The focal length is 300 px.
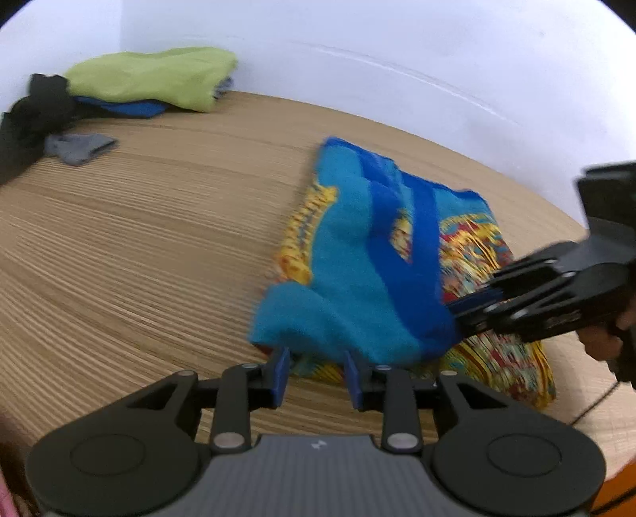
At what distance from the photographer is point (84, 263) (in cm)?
22.9

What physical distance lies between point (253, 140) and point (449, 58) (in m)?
0.541

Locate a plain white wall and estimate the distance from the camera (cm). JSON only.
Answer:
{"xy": [397, 59], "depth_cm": 56.7}

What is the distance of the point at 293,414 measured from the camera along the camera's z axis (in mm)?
190

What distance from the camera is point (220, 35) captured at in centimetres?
55.0

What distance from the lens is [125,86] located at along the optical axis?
0.425m

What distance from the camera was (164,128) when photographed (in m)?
0.452

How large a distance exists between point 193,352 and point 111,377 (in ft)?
0.227

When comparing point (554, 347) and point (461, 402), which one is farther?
point (554, 347)

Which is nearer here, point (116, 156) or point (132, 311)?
point (132, 311)

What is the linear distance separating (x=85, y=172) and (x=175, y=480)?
1.567 feet

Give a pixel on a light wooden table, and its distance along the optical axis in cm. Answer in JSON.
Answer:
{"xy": [138, 239], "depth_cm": 26.7}

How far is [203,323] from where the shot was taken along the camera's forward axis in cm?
22.2

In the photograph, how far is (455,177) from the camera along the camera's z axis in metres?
0.562

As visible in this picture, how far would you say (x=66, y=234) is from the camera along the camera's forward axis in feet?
0.813

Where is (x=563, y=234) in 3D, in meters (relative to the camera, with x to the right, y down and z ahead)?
(0.625, -0.115, 0.564)

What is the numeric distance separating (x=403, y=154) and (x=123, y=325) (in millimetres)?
584

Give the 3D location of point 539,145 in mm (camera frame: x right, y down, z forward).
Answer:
(647, -392, 627)

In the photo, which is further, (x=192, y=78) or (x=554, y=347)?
(x=192, y=78)
